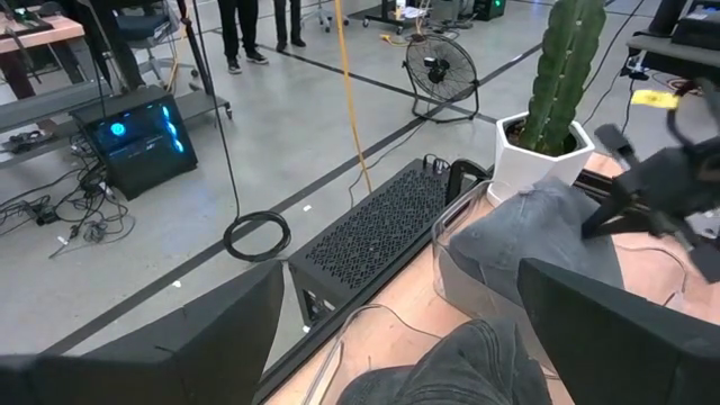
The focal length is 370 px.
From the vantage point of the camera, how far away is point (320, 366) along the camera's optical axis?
440 millimetres

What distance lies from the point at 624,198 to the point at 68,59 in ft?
8.209

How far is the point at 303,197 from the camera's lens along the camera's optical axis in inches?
79.87

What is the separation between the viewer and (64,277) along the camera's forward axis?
164.9 centimetres

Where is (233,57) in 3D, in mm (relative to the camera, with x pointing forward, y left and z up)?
(3455, 1236, 1418)

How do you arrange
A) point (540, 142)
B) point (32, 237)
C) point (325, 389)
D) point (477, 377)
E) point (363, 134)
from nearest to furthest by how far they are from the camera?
1. point (477, 377)
2. point (325, 389)
3. point (540, 142)
4. point (32, 237)
5. point (363, 134)

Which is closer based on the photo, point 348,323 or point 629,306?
point 629,306

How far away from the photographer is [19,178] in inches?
84.74

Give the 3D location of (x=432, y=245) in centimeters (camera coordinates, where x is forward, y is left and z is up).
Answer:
(57.8, -11.0, -6.2)

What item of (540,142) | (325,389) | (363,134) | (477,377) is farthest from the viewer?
(363,134)

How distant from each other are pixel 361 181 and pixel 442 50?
42.09 inches

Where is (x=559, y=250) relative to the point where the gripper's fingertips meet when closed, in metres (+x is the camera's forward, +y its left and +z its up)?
(0.276, -0.199, -0.028)

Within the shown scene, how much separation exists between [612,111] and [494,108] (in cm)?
76.4

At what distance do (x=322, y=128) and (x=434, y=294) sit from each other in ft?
7.364

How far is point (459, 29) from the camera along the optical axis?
13.774 feet

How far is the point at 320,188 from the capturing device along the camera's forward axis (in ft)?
6.845

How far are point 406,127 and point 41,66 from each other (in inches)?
84.87

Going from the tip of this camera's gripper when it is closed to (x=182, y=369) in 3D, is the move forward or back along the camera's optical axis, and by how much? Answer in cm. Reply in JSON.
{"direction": "back", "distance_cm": 5.0}

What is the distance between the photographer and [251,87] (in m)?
3.225

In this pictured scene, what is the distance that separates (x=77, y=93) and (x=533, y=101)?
2.256 meters

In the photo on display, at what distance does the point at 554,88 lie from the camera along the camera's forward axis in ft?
1.648

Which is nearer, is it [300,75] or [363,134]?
[363,134]

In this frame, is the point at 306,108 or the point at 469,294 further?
the point at 306,108

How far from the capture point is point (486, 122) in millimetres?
2582

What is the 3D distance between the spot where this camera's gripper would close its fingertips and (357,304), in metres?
0.405

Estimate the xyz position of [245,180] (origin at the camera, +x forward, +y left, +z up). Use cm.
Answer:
(216.4, 69.7, 15.4)

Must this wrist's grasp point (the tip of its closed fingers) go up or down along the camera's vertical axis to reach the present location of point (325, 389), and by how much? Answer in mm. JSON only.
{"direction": "down", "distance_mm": 192}
